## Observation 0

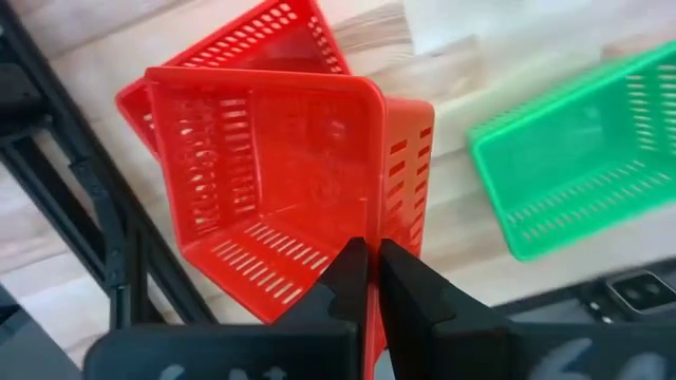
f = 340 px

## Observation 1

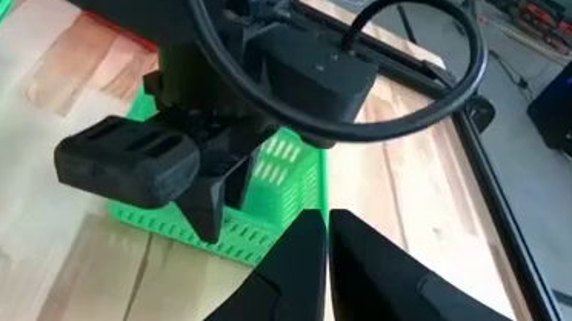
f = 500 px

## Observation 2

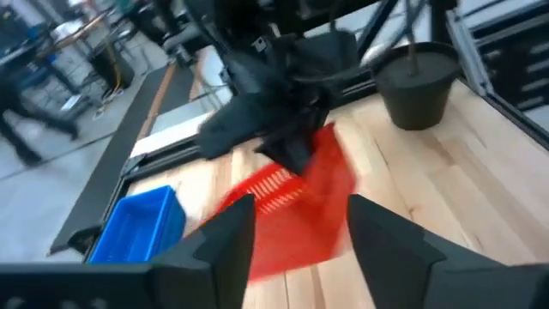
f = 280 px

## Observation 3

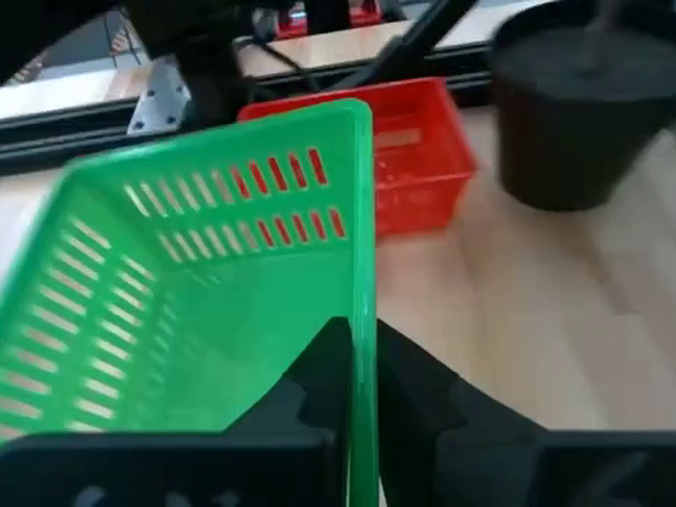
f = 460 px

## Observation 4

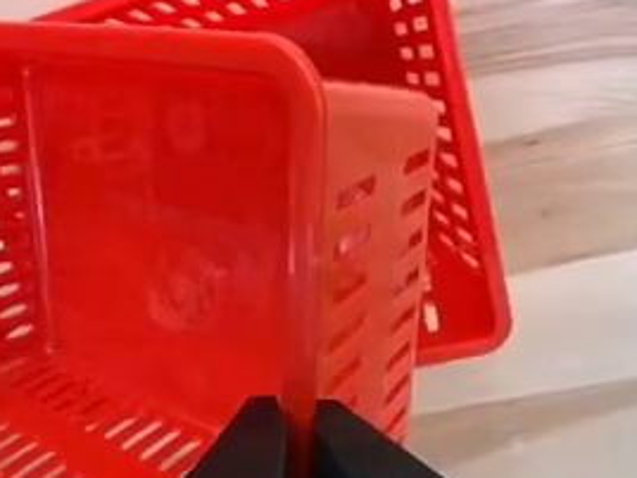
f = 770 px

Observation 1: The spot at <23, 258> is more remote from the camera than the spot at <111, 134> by 6 centimeters.
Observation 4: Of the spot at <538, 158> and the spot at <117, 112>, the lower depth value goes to the spot at <117, 112>.
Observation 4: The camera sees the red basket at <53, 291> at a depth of 19 centimeters.
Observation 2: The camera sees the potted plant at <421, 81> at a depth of 39 centimeters.
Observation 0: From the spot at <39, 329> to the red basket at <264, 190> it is 37 centimeters.
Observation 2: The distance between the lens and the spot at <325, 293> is 31 centimeters.
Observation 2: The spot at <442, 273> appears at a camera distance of 5 centimeters.
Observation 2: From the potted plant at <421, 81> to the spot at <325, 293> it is 31 centimeters.
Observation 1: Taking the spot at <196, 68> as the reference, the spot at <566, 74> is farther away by 315 centimeters.
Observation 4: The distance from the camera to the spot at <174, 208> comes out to 17 centimeters.
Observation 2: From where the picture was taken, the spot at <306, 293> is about 32 centimeters away.
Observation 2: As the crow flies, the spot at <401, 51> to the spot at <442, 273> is 48 centimeters.
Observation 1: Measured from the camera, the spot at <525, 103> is 376 centimeters away.
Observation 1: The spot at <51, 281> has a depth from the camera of 29 centimeters.
